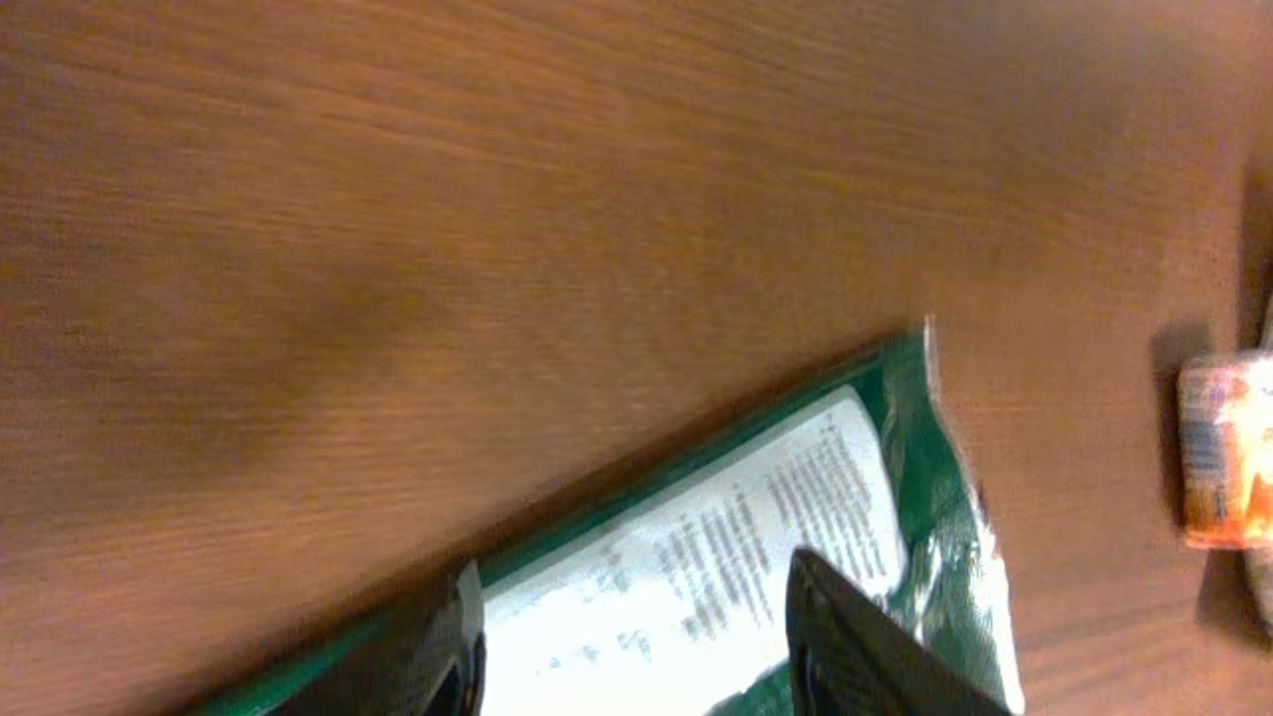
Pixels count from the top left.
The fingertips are 4.7 cm off the work surface.
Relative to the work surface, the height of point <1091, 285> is 0.0 cm.
